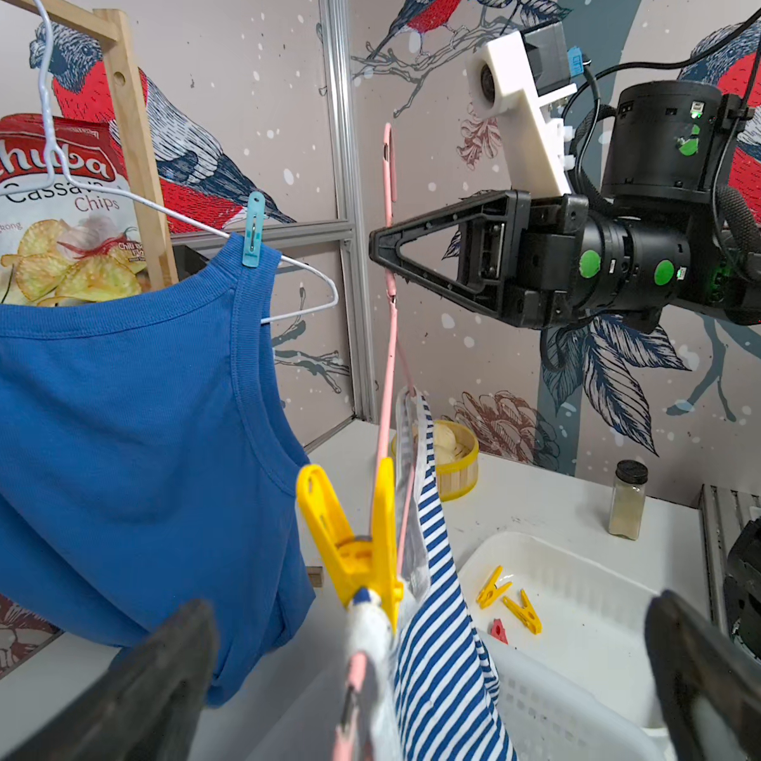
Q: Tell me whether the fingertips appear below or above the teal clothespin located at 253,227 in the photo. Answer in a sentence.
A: The fingertips appear below the teal clothespin located at 253,227 in the photo.
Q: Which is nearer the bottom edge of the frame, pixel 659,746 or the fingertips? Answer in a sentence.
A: Pixel 659,746 is closer to the bottom edge than the fingertips.
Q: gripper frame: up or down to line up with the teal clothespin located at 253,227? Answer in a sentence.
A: In the gripper's own frame, pointing straight at the teal clothespin located at 253,227 requires the gripper to move up.
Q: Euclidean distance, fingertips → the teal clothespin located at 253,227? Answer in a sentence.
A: From the fingertips, the distance to the teal clothespin located at 253,227 comes to 332 millimetres.
